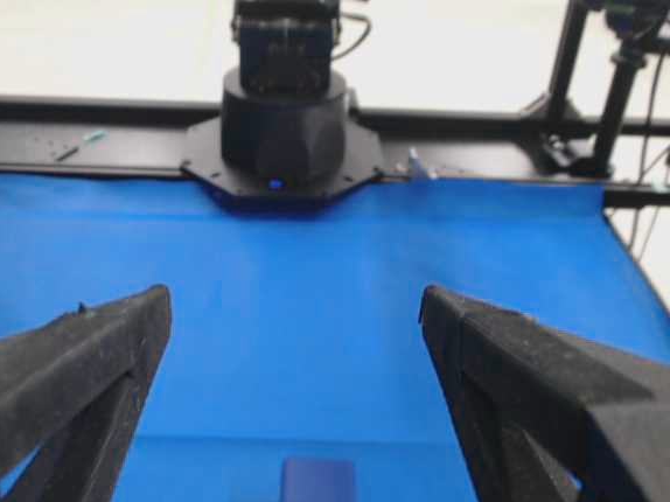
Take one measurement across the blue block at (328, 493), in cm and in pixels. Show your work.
Real size ≈ 3.8 cm
Edge pixels: (281, 493), (354, 493)
Size in pixels = 354 - 281 = 73 px
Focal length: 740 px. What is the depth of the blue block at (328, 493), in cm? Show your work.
Depth = focal length × real size / size in pixels = 740 × 3.8 / 73 = 38.5 cm
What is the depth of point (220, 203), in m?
0.696
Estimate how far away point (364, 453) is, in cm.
46.2
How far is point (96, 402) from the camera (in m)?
0.141
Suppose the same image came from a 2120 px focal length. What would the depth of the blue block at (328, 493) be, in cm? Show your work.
Depth = focal length × real size / size in pixels = 2120 × 3.8 / 73 = 110.4 cm
